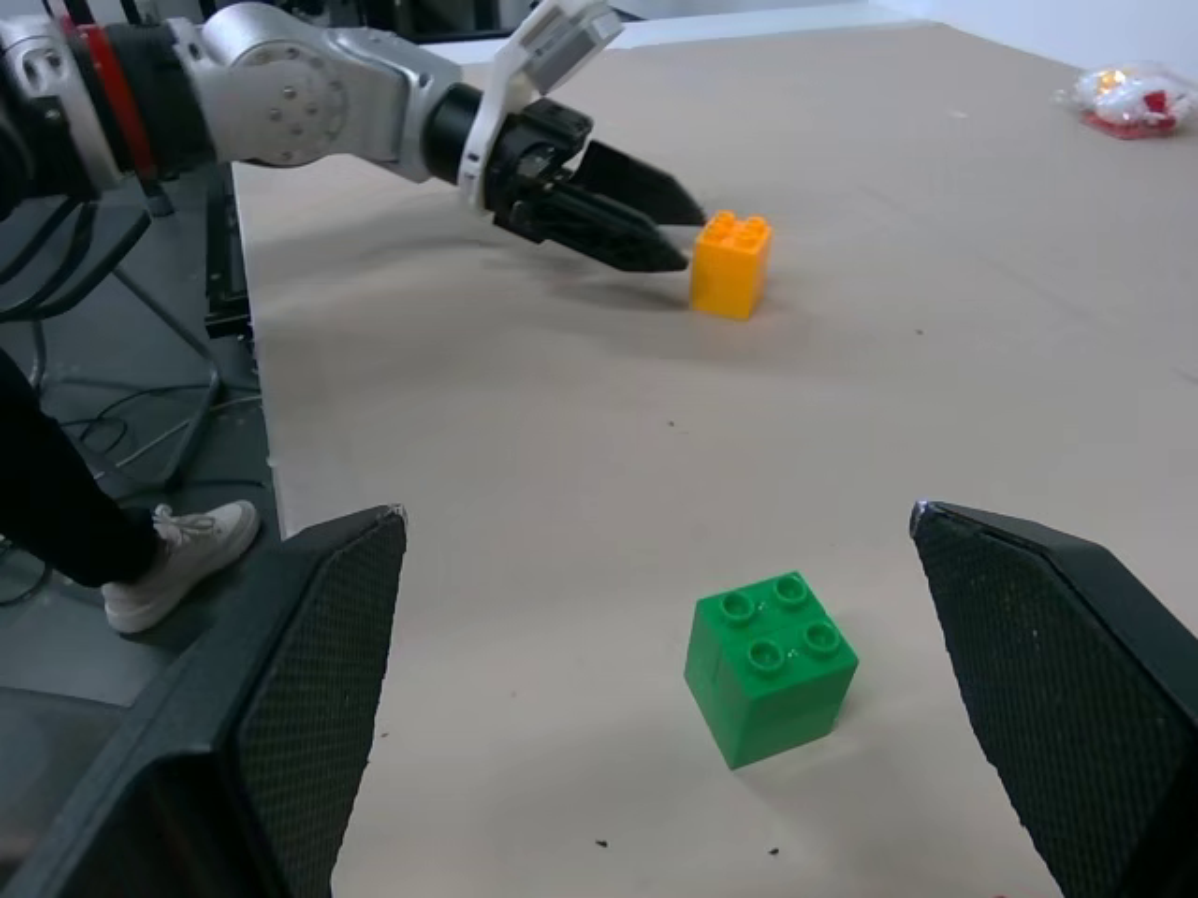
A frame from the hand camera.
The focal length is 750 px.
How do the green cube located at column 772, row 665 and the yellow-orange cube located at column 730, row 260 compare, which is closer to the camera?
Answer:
green cube
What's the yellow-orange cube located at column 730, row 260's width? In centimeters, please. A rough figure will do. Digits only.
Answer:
3
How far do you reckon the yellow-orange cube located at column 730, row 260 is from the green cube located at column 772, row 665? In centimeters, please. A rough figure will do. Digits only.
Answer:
21
